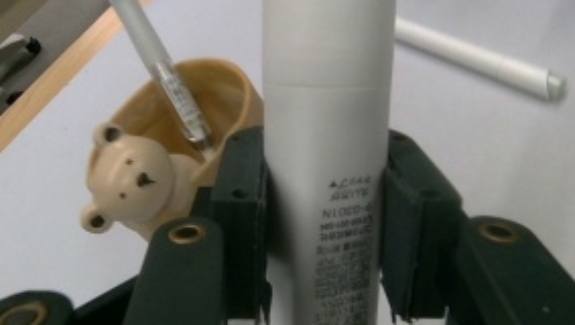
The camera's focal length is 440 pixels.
How far from the camera would you say the cup at (145, 171) is?
1. 3 inches
2. 10 inches
3. 5 inches
4. 17 inches
Answer:
3.
How far from the camera would you say the white tube at (330, 147) is?
1. 4 inches
2. 2 inches
3. 3 inches
Answer:
3.
How far from the camera would you say pixel (545, 11) is?
1. 5 inches
2. 10 inches
3. 18 inches
4. 33 inches
Answer:
2.
How far from the camera would you say pixel (17, 208) is?
1. 12 inches
2. 5 inches
3. 7 inches
Answer:
1.
How far from the camera would you say pixel (214, 31) is?
1. 19 inches
2. 14 inches
Answer:
2.
How far from the camera would you say pixel (513, 238) is?
1. 3 inches
2. 2 inches
3. 1 inch
Answer:
1.
